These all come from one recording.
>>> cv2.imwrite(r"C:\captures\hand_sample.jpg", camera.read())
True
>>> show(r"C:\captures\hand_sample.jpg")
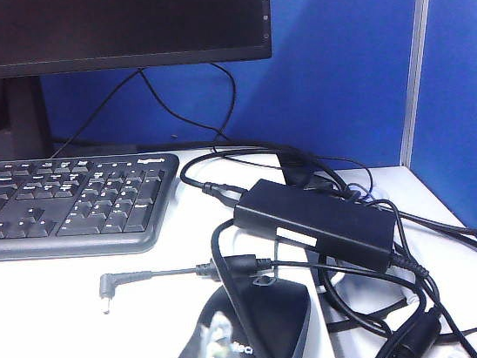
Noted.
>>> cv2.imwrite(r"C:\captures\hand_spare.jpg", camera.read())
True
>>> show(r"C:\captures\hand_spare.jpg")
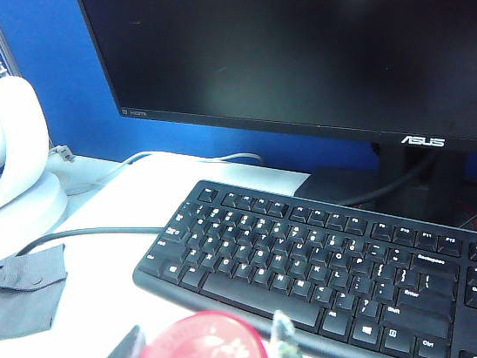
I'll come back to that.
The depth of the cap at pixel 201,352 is 3 inches.
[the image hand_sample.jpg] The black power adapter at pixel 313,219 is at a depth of 13 inches.
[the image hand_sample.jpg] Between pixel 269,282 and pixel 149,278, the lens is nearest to pixel 269,282.
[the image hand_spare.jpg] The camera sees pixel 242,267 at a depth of 15 inches.
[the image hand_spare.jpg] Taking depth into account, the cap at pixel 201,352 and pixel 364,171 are 17 inches apart.
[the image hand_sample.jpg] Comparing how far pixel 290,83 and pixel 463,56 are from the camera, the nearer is pixel 463,56.
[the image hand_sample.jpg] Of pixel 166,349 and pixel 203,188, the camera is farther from pixel 203,188.
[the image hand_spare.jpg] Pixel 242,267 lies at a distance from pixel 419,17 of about 10 inches.
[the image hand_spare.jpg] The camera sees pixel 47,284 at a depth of 16 inches.
